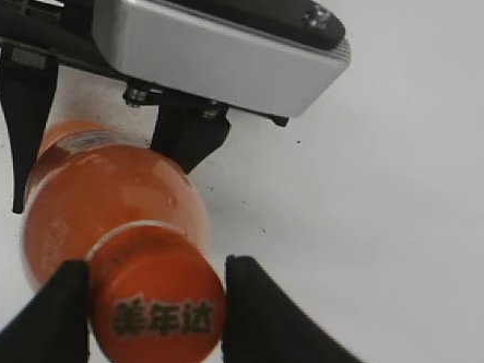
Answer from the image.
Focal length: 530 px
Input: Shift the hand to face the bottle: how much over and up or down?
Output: Left: 12 millimeters / up: 12 millimeters.
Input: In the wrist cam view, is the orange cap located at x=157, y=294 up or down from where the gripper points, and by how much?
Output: Up: 9 millimeters.
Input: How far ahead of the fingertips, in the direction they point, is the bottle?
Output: 26 millimeters.
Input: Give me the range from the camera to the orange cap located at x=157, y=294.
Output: 109 millimeters.
